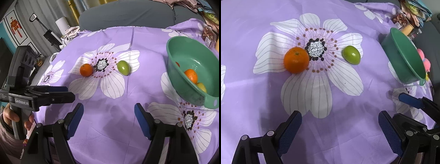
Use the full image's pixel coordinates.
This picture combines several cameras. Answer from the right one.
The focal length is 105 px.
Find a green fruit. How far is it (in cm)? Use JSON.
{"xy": [351, 54], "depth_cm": 21.3}
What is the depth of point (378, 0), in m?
0.467
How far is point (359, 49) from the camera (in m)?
0.250
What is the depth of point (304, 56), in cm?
14.9
